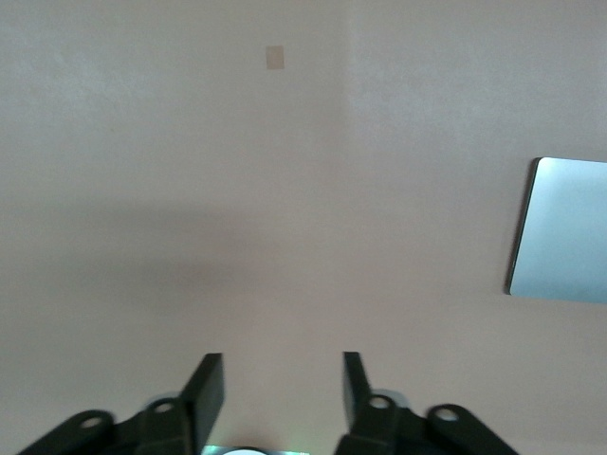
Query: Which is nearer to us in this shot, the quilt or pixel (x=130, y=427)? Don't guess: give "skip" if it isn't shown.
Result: skip
Query: How far from the camera would you say pixel (x=465, y=377) is? Roughly is fine.
Result: 60 centimetres
